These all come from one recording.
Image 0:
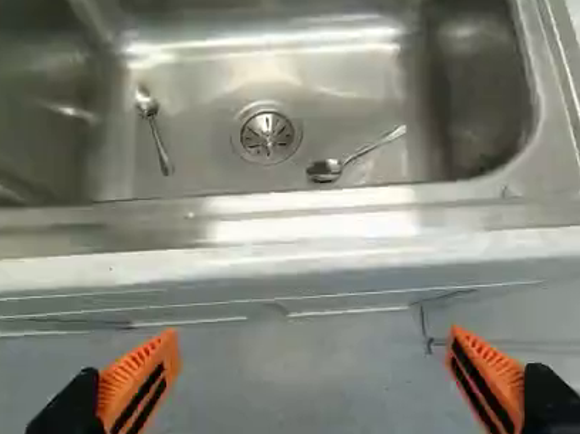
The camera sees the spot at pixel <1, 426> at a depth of 99.7 centimetres.
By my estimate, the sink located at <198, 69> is 58.2 centimetres from the camera.
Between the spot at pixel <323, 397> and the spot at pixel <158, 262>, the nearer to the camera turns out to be the spot at pixel <158, 262>.
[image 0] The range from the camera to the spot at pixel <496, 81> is 34.9 centimetres.
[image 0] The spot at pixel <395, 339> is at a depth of 100.3 centimetres.
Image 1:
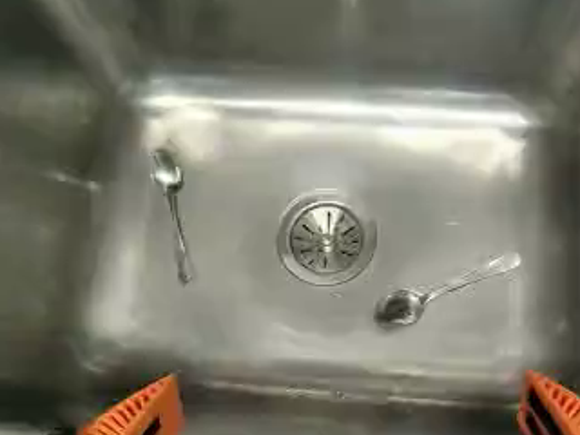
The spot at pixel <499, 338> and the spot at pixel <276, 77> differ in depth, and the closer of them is the spot at pixel <499, 338>.
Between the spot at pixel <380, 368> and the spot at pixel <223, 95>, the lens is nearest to the spot at pixel <380, 368>.
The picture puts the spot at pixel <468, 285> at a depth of 43.4 centimetres.
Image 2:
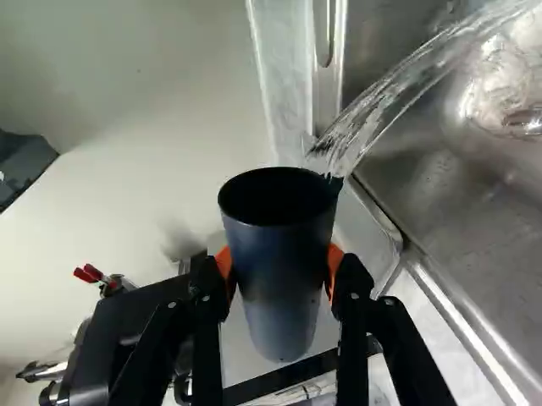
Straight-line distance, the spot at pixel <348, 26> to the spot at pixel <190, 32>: 25.5 centimetres.
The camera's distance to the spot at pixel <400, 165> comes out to 30.8 centimetres.
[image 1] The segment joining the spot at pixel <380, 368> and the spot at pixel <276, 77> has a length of 34.6 centimetres.
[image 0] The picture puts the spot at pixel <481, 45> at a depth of 38.5 centimetres.
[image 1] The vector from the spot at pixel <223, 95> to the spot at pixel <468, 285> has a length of 35.4 centimetres.
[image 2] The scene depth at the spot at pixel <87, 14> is 28.5 centimetres.
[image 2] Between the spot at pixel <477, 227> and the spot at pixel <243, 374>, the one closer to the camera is the spot at pixel <477, 227>.
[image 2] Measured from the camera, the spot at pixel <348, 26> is 25.2 centimetres away.
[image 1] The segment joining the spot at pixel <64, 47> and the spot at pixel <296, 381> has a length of 38.4 centimetres.
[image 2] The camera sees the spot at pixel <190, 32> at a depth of 33.1 centimetres.
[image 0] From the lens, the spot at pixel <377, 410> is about 94.0 centimetres away.
